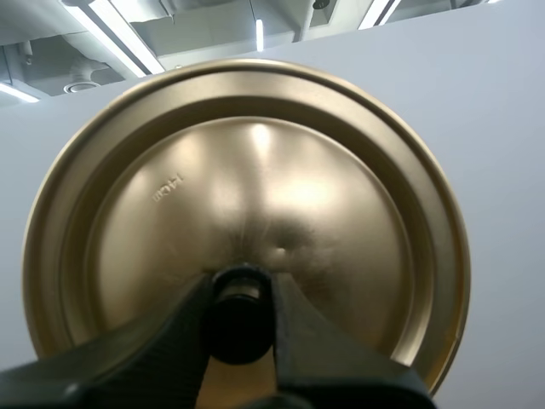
Now find how far the spot at pixel (53, 22) is from the spot at pixel (489, 244). In mm, please. Roughly is fine. Digits only. -> 2819
What's the camera depth reading for the spot at pixel (88, 109) (mm)? Roughly is fine. Digits only. -> 339
camera distance: the spot at pixel (22, 146) less than the spot at pixel (410, 310)? -> no
The spot at pixel (53, 22) nearer to the lens than the spot at pixel (186, 248)? -> no
How far from the camera would you say the spot at pixel (443, 135) is (mm)? Roughly is fine. Digits only. -> 357
How far is the spot at pixel (22, 146) from the spot at pixel (443, 135) (mm)? Roughly is fine. Digits only. -> 444
